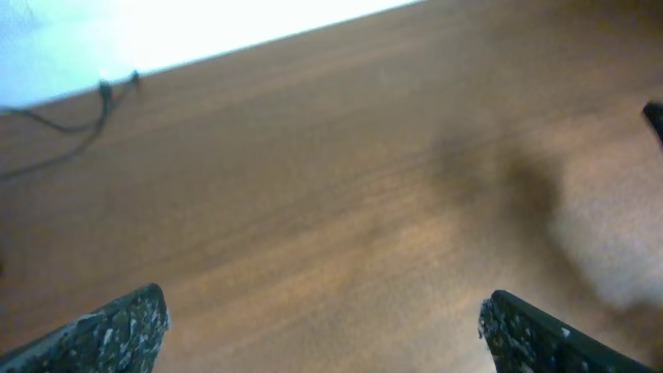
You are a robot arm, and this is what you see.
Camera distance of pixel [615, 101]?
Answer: About 0.572m
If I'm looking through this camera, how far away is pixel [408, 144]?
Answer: About 0.525m
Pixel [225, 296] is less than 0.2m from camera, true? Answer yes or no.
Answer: No
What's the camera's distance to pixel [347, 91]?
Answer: About 0.592m
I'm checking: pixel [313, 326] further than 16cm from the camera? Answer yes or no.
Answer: Yes
